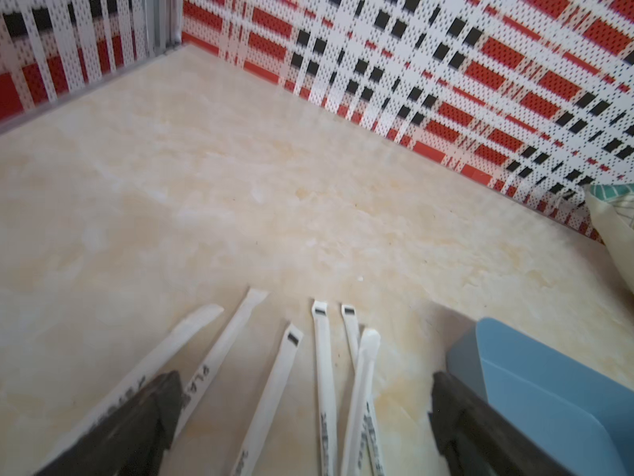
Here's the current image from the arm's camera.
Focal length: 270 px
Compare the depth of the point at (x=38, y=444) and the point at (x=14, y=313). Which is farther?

the point at (x=14, y=313)

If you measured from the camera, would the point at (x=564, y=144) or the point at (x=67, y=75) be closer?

the point at (x=67, y=75)

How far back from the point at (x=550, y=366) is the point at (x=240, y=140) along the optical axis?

7.6 cm

